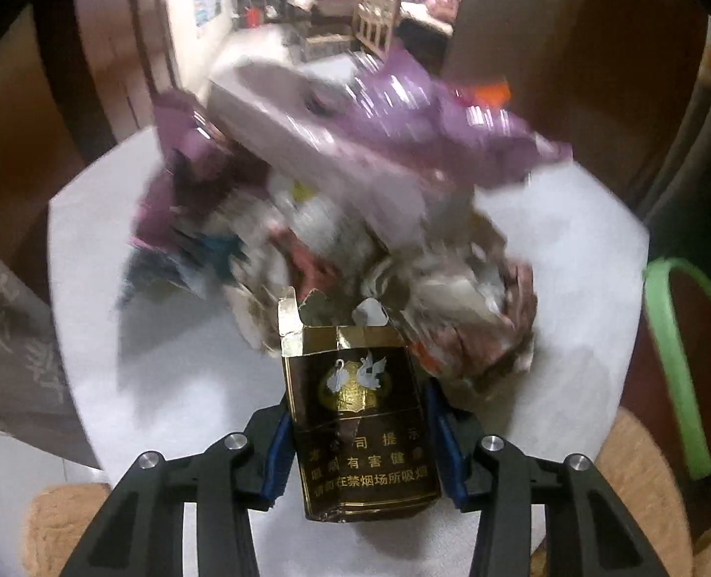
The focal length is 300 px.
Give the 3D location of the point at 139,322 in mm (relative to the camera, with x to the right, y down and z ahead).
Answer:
(-136, 19, 153)

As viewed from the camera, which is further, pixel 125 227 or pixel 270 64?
pixel 125 227

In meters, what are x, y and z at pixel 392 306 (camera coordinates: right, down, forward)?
(0.013, 0.006, 0.108)

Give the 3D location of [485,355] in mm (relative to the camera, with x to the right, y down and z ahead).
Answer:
(47, 24, 100)

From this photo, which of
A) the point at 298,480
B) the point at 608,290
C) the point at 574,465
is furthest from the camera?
the point at 608,290

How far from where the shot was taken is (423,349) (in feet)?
0.349

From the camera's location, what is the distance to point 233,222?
129 mm

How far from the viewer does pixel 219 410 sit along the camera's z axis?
0.133 m

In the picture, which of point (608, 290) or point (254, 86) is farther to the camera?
point (608, 290)

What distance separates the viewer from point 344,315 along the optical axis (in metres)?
0.112

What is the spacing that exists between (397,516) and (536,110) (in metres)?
0.798

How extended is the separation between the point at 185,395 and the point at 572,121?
739mm

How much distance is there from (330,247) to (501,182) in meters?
0.077

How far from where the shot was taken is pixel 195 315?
15.9 centimetres

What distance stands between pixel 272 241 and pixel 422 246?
0.063 metres

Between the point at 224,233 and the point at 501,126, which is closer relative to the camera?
the point at 501,126

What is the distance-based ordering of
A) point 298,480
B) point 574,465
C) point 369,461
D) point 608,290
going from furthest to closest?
point 608,290
point 298,480
point 369,461
point 574,465

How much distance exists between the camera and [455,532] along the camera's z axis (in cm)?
10.6

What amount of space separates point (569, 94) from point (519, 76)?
194 mm

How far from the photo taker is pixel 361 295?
0.114 m

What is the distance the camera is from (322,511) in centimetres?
8.0

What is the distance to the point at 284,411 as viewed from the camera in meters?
0.097

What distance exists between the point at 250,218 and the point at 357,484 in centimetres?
11.6
